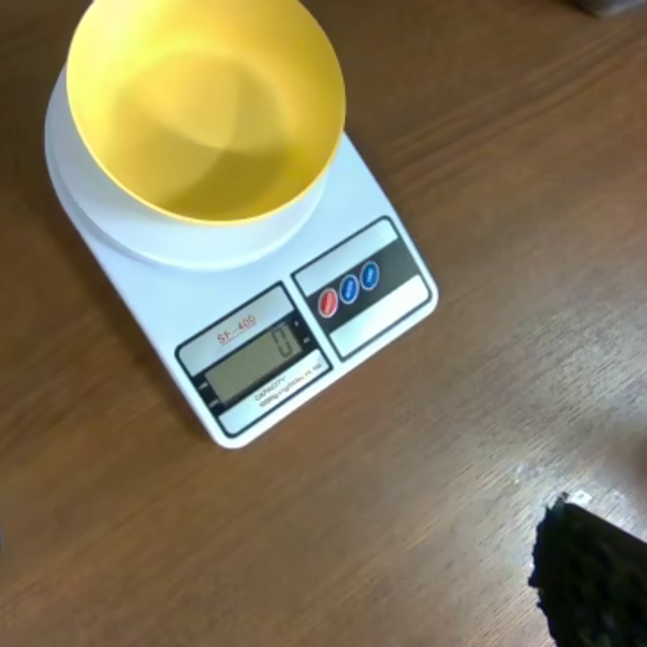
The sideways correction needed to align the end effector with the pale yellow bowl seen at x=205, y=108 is 35 mm to the left.
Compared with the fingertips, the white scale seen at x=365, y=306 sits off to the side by 50 mm to the right.
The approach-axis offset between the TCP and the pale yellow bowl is 239 mm.
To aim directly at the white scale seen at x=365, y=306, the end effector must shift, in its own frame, down.
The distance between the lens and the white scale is 324 mm.
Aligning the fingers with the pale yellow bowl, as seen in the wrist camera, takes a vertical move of 41 mm up.
